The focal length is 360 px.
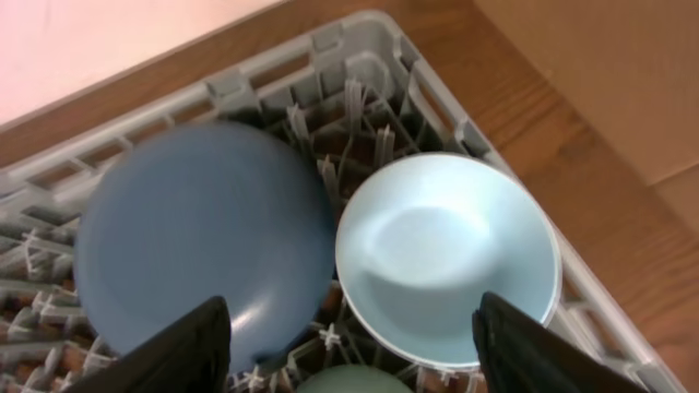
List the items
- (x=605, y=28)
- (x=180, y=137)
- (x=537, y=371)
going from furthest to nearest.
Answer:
(x=605, y=28), (x=180, y=137), (x=537, y=371)

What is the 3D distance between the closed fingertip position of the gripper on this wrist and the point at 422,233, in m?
0.141

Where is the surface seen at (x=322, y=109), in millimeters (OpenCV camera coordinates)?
(-25, -89, 373)

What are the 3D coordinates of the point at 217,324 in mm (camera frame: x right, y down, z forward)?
(-31, 31, 85)

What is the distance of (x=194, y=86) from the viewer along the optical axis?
0.283 meters

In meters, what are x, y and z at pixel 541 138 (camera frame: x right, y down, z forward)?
(0.203, -0.059, 0.367)

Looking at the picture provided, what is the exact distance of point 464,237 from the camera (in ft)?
0.733

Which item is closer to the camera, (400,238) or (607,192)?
(400,238)

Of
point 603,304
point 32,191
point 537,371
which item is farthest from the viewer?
point 32,191

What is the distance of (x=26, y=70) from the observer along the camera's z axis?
0.357m

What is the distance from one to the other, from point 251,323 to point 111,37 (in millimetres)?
347

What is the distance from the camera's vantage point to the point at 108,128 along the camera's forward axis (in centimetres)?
27.4

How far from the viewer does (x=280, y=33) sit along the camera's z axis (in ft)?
1.395

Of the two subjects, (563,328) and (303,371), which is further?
(303,371)

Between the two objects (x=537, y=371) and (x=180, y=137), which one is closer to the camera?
(x=537, y=371)

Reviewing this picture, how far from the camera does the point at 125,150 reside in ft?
0.935

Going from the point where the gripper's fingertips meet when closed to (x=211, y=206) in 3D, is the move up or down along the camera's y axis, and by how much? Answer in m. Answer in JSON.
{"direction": "up", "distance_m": 0.027}

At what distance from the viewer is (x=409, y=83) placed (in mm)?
308

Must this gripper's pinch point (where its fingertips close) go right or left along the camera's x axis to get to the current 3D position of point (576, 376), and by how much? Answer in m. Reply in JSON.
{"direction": "right", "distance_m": 0.037}

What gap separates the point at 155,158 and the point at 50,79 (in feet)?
0.789

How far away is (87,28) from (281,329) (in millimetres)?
357

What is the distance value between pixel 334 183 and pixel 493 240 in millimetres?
129

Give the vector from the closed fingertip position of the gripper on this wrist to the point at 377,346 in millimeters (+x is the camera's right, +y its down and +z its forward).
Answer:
(25, 87, 189)

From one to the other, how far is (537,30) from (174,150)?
1.240 feet

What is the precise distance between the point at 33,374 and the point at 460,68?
0.495 meters

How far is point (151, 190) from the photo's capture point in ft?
0.809

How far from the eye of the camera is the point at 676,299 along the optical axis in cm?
31.0
